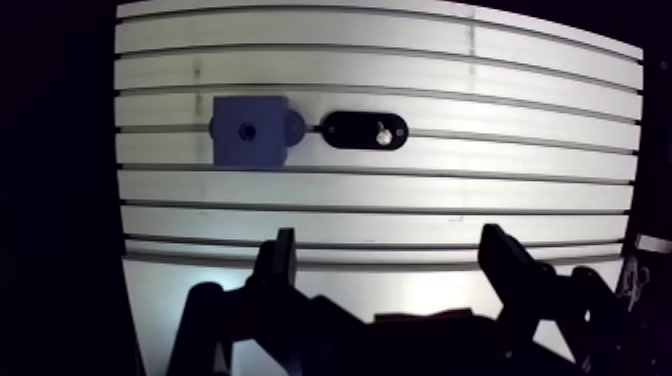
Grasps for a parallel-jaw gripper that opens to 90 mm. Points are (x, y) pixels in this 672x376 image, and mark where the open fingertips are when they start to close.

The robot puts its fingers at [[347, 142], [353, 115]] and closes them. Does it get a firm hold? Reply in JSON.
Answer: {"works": false, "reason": "too_narrow"}

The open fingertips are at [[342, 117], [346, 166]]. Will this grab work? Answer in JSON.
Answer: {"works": false, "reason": "finger_hits_object"}

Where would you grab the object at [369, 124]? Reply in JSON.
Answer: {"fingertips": [[358, 104], [359, 154]]}

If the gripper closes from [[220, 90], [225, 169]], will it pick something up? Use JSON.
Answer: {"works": true}

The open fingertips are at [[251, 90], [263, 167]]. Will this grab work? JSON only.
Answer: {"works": true}

